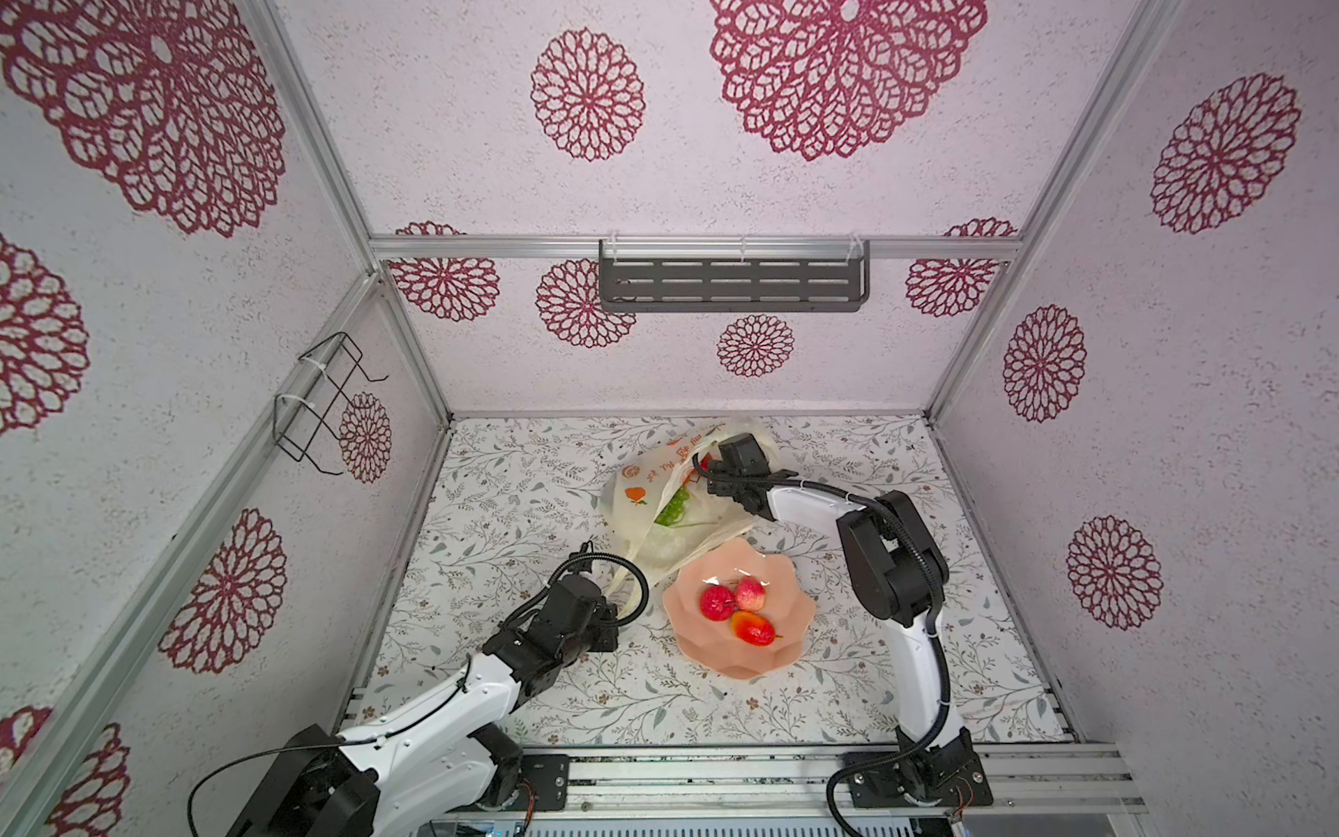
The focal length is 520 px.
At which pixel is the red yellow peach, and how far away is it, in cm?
(752, 594), 88.5 cm
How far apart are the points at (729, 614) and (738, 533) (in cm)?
14.1
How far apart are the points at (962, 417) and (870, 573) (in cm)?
79.2
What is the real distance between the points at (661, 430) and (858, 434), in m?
0.460
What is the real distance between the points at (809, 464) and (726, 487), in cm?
26.6
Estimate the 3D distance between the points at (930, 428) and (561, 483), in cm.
88.5
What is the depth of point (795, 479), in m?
0.777
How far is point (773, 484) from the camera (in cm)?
78.1
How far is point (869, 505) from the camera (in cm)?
62.6
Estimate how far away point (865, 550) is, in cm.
58.5
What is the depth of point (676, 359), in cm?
117.1
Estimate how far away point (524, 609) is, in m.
0.672
